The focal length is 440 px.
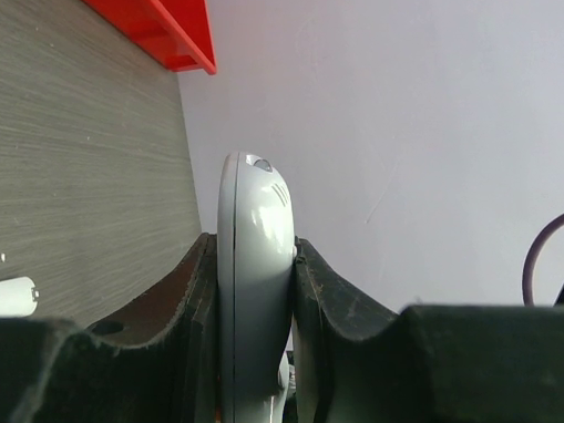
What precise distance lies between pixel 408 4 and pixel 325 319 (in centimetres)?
85.6

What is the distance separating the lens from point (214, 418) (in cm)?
11.3

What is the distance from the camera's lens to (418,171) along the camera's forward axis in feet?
2.630

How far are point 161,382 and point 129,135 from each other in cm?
51.1

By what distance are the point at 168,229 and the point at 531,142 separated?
2.135 feet

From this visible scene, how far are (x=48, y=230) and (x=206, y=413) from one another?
0.958ft

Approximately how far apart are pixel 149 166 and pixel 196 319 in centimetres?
52.5

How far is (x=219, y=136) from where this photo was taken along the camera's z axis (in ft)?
2.694

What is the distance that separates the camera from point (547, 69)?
2.570 feet

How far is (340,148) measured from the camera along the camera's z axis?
0.810 m

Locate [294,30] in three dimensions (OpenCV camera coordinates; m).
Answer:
(0.023, -0.344, 0.811)

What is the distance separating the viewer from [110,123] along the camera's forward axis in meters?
0.475

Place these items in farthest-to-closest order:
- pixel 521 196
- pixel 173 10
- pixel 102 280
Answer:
pixel 521 196 > pixel 173 10 > pixel 102 280

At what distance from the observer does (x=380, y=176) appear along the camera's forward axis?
80.6 cm

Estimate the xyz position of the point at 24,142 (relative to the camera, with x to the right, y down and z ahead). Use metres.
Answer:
(-0.196, -0.053, 0.320)

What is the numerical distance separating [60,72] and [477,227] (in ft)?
2.328

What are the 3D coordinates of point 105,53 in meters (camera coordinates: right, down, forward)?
(-0.204, -0.183, 0.486)

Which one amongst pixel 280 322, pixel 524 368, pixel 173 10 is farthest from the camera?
pixel 173 10

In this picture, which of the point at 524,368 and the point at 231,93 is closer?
the point at 524,368

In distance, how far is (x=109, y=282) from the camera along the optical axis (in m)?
0.421

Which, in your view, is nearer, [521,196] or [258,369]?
[258,369]

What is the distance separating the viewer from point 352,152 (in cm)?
80.8

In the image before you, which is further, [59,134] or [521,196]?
[521,196]
